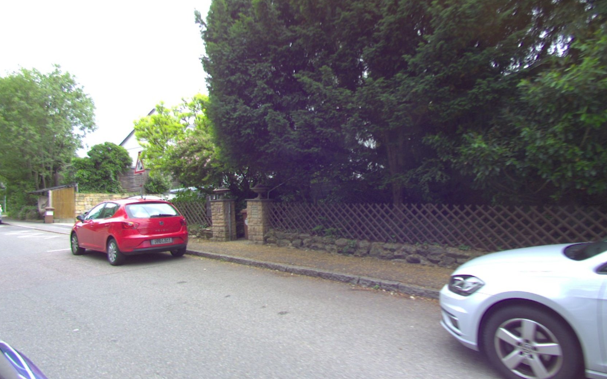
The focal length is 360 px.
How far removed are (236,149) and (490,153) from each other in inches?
216

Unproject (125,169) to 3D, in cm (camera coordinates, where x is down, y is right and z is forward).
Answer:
(-133, -1219, 2528)

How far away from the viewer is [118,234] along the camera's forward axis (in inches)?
307

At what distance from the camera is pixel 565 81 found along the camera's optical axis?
4.33 metres

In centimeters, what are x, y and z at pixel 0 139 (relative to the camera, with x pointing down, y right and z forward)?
(-318, -1963, 2418)

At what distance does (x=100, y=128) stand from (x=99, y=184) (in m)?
5.55

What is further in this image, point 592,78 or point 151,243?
point 151,243

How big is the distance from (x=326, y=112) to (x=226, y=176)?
632cm

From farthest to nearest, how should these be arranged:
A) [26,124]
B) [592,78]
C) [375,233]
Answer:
1. [26,124]
2. [375,233]
3. [592,78]

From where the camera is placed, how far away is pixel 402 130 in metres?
6.86

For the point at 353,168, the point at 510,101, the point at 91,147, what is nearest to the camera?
the point at 510,101

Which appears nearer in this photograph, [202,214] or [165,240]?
[165,240]

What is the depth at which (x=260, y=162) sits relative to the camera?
991 centimetres

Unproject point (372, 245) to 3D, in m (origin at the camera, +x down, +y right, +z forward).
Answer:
(1.13, 1.44, 7.48)

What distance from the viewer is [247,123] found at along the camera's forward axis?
792 cm

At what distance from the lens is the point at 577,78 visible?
169 inches

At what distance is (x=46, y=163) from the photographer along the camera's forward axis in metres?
27.3

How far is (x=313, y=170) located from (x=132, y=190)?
2131 centimetres

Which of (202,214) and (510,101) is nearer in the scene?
(510,101)

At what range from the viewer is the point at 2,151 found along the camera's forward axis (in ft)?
89.2

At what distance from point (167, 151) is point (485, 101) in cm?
1094

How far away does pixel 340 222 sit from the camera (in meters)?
8.42

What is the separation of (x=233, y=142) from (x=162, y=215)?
7.51 feet
